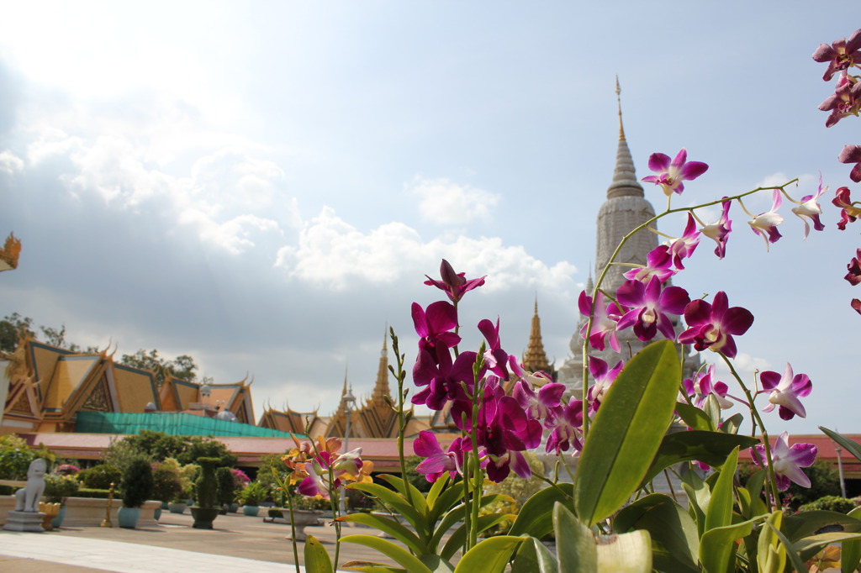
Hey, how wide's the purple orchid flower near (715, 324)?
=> 5.3 centimetres
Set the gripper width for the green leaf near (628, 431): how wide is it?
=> 4.6 centimetres
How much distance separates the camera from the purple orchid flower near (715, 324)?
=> 59.2 centimetres
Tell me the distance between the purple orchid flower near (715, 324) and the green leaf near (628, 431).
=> 10.4 centimetres
